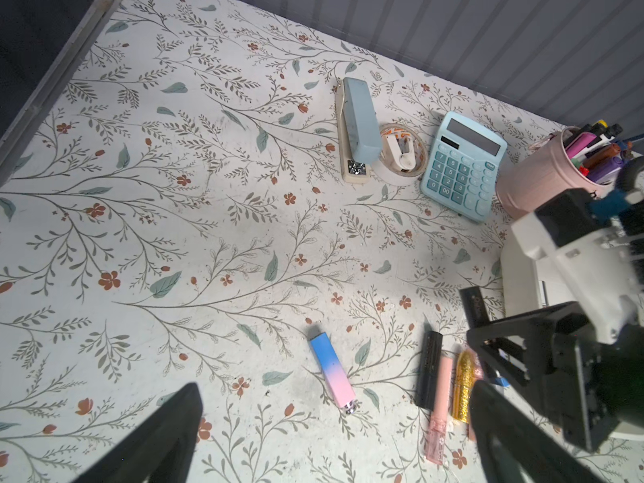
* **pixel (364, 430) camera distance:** 285 mm
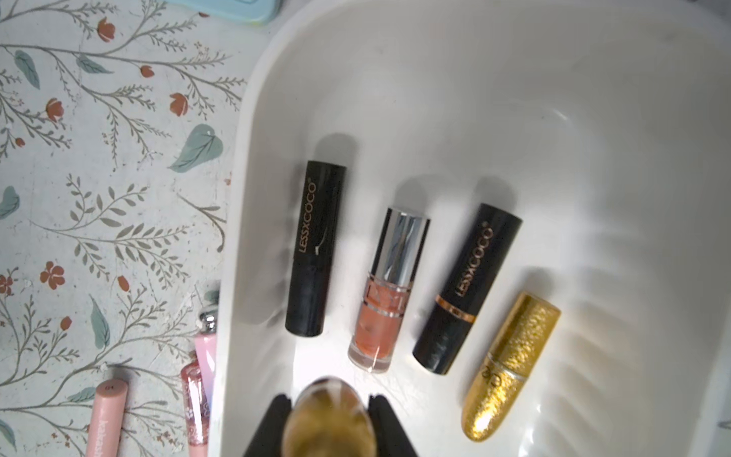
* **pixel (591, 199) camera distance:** 171 mm
